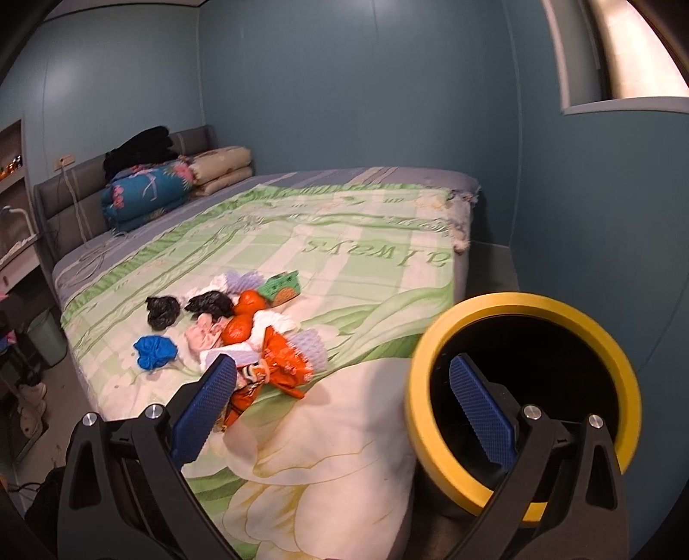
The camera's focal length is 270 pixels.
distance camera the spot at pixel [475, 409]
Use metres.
About 0.085 metres from the camera.
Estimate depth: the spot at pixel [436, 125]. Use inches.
Maybe 54.2 inches.
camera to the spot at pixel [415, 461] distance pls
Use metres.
0.217 metres or so.
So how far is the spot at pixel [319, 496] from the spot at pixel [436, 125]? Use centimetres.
It's about 177.0 centimetres.
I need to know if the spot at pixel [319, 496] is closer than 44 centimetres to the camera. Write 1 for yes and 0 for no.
1
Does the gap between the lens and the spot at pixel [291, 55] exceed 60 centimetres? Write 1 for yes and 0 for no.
1
